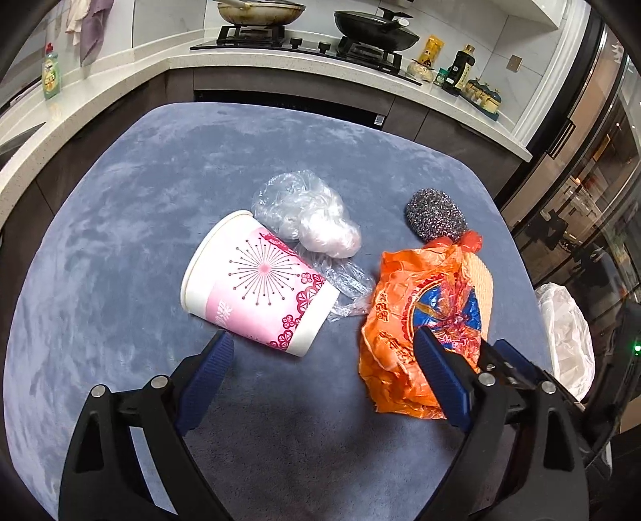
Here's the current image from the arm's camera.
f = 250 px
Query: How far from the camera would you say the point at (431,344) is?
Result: 9.4 cm
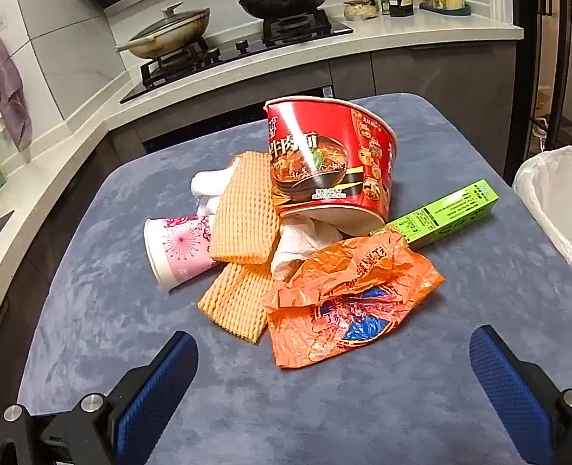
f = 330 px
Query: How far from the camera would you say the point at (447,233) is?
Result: 30.6 cm
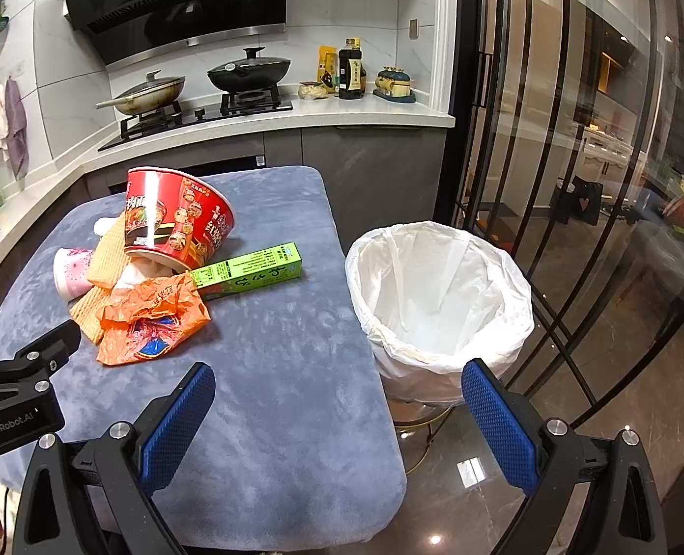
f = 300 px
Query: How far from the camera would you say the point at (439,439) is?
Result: 89.6 cm
